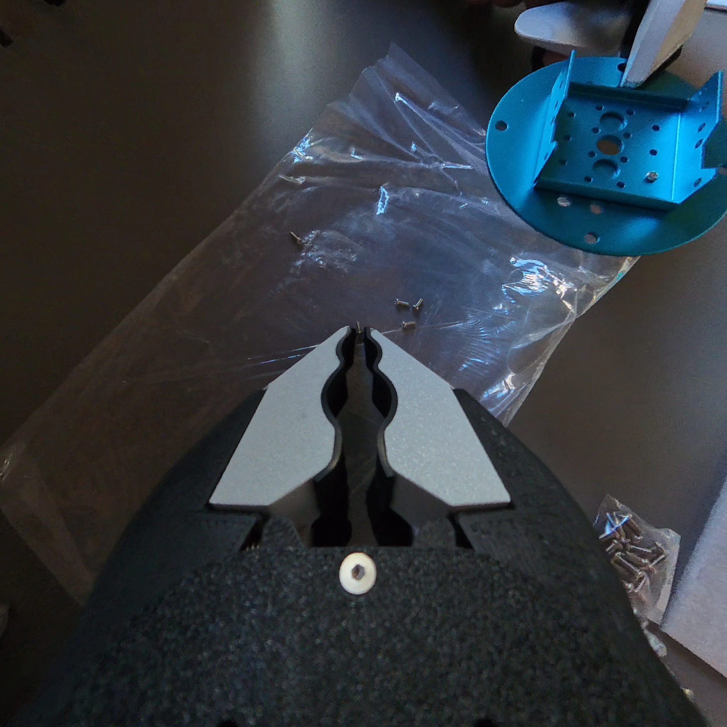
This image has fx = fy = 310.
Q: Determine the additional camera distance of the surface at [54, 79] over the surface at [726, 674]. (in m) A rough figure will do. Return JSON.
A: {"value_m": 0.02}
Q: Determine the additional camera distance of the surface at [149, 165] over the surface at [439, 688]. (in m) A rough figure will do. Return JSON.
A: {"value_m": 0.12}
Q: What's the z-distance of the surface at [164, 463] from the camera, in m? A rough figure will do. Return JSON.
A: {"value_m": 0.14}
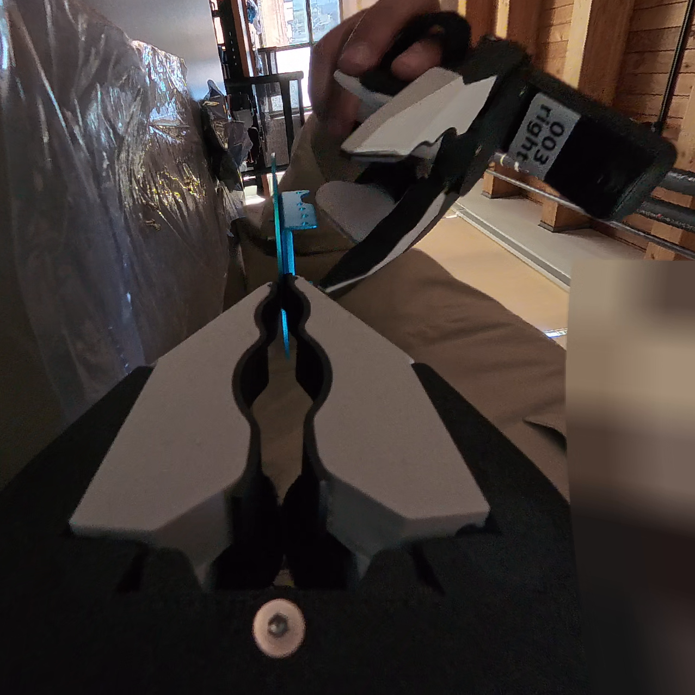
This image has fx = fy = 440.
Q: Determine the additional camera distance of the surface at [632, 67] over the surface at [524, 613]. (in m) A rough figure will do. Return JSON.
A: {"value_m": 3.32}
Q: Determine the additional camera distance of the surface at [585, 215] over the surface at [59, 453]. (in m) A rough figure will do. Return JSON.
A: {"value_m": 4.00}
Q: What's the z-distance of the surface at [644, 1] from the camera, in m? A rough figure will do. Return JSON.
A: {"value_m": 3.19}
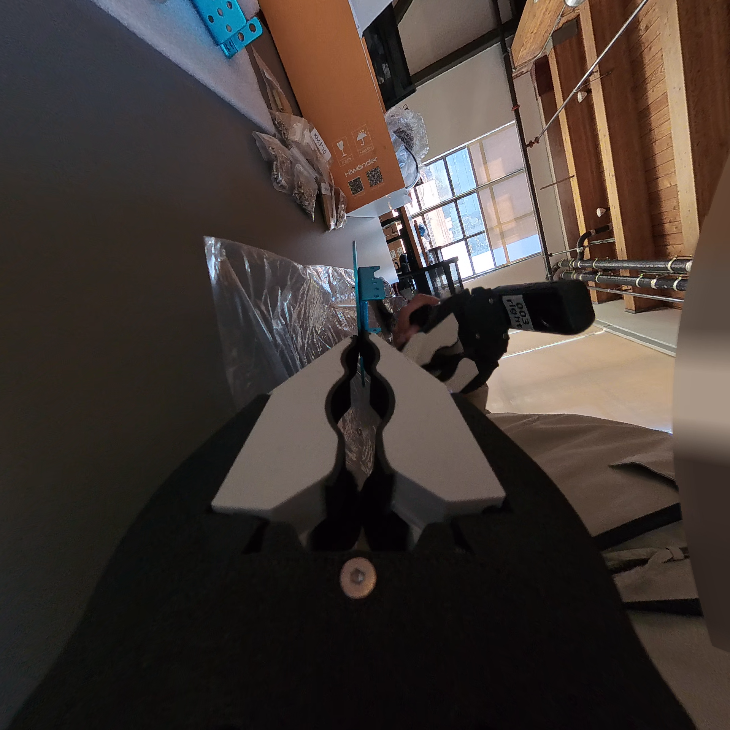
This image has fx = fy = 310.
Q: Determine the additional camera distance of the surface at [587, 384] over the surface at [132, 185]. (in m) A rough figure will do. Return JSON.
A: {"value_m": 3.06}
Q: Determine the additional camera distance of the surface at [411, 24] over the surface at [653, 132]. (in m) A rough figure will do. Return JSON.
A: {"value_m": 1.57}
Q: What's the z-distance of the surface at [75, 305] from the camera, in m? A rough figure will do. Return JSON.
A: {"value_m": 0.09}
